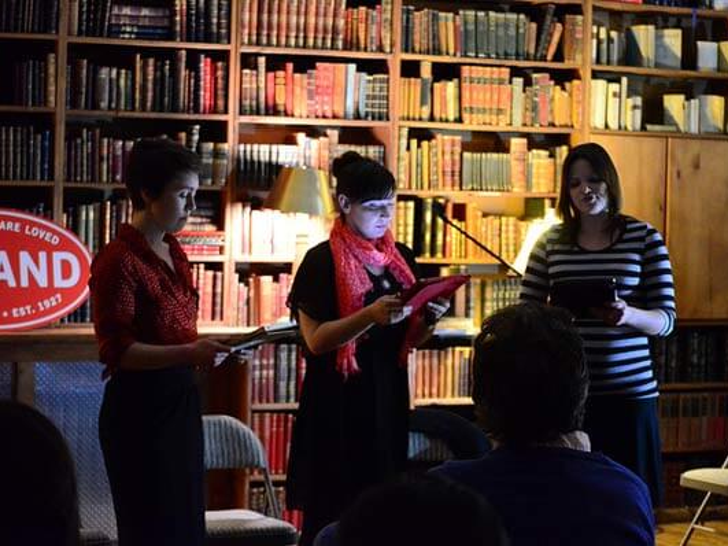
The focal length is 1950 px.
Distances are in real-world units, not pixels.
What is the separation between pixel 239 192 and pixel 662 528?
2447mm

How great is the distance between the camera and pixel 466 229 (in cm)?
893

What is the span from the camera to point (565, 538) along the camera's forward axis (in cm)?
258

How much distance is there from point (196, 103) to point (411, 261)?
3422 mm

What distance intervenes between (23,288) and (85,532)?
2196mm

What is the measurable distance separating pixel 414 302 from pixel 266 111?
12.8 ft

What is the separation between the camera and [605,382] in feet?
16.2

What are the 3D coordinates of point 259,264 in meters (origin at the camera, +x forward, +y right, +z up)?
(8.90, -0.47, 0.04)

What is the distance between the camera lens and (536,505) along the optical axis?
102 inches

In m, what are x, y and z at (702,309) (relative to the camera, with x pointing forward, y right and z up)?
(9.15, 1.59, -0.17)

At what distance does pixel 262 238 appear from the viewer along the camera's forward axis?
8.56 metres

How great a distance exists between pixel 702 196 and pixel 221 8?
8.01 ft

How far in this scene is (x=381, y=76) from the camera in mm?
8677

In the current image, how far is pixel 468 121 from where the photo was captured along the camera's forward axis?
8.87m

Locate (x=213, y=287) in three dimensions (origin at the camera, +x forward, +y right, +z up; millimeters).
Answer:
(8501, -657, -63)

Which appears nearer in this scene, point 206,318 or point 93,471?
point 93,471

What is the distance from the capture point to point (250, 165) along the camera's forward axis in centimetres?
849

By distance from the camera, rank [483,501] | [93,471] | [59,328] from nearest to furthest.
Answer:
1. [483,501]
2. [93,471]
3. [59,328]

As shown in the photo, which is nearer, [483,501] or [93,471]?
[483,501]

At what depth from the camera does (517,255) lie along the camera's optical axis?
349 inches

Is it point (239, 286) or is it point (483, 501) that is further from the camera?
point (239, 286)

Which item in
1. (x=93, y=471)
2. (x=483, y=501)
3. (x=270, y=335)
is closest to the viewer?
(x=483, y=501)

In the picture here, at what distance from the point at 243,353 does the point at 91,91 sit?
3.95m
